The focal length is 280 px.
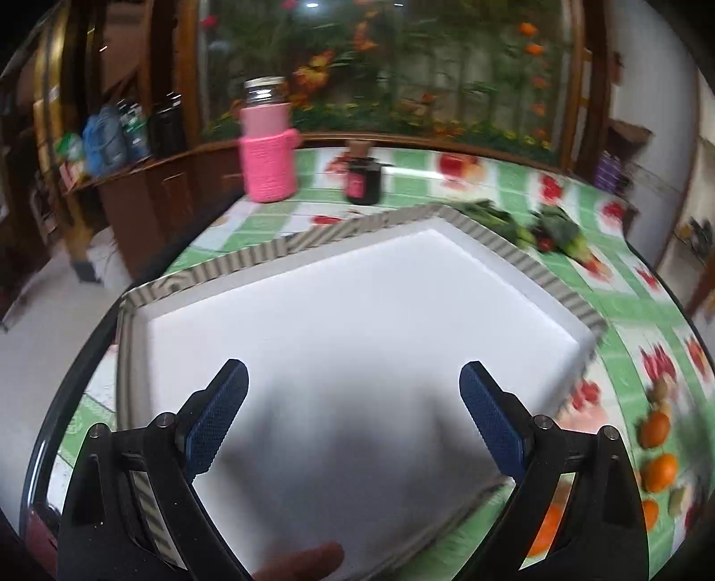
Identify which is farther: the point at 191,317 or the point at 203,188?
the point at 203,188

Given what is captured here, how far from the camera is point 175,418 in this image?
0.066 m

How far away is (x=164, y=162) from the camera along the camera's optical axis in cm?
91.3

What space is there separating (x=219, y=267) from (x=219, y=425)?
0.164 meters

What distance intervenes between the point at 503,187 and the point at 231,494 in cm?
54.6

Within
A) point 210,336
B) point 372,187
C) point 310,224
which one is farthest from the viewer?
point 372,187

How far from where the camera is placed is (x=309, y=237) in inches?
9.63

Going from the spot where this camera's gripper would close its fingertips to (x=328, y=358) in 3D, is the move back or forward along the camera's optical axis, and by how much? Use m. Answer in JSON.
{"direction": "forward", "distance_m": 0.046}

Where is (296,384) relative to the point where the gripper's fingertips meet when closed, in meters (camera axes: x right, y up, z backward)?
(-0.035, -0.022, -0.031)

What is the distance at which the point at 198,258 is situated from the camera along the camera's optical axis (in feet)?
0.859

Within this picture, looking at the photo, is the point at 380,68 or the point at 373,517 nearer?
the point at 373,517

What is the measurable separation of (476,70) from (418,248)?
1.193 m

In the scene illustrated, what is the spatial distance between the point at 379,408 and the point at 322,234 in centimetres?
16.3

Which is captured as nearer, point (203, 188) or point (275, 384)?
point (275, 384)

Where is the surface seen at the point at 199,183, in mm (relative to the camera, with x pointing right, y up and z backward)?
(-735, 515, -1092)

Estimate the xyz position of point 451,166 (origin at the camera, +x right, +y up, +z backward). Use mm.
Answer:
(169, 217, -422)

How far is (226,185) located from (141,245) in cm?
57.5

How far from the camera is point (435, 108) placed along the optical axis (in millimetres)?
966

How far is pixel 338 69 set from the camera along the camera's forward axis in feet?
2.774

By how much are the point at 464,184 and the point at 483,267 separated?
0.246 m

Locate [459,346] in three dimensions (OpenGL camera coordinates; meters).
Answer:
(0.075, -0.039, -0.186)

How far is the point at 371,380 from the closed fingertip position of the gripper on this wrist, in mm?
42

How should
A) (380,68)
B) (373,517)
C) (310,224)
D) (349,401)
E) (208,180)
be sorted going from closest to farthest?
(373,517) → (349,401) → (310,224) → (380,68) → (208,180)

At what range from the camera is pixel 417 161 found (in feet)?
1.407

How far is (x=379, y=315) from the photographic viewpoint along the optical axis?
208 millimetres

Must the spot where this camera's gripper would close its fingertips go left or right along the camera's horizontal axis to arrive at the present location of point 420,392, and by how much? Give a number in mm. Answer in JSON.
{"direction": "right", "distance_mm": 41}

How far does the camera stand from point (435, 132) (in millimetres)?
1009
